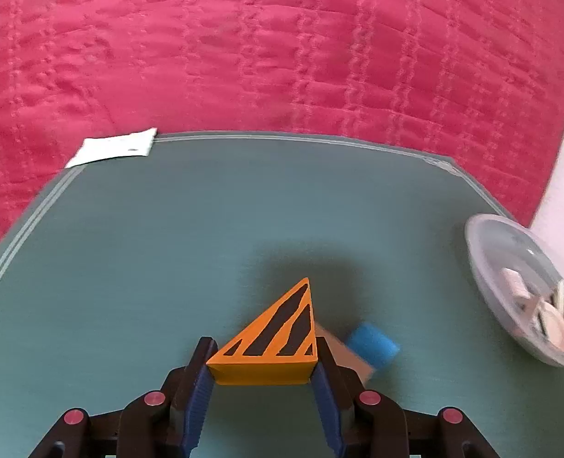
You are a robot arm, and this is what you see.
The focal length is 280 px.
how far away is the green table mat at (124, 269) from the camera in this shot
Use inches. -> 8.2 in
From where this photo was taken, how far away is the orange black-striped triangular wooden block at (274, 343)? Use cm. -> 9.8 cm
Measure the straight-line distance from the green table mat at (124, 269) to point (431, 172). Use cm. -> 50.9 cm
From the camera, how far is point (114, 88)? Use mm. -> 415 mm
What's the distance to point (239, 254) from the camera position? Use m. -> 0.237 m
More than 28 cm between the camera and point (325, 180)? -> yes
